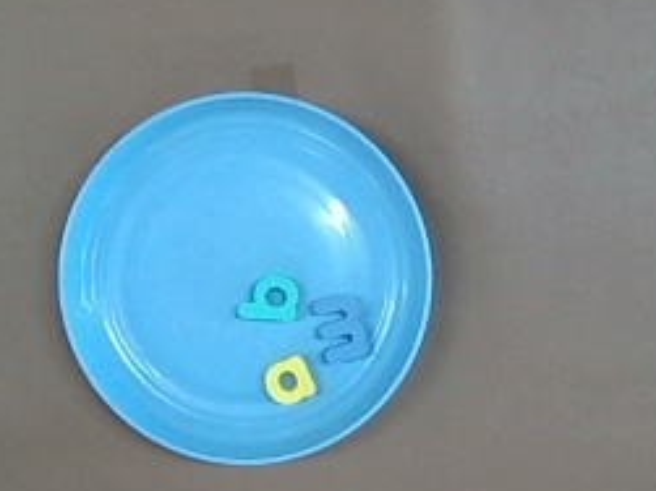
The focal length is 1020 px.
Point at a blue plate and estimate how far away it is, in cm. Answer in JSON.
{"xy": [233, 191], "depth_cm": 55.3}
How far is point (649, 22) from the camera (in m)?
0.56
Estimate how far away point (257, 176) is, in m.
0.55
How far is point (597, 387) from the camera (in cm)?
57.5
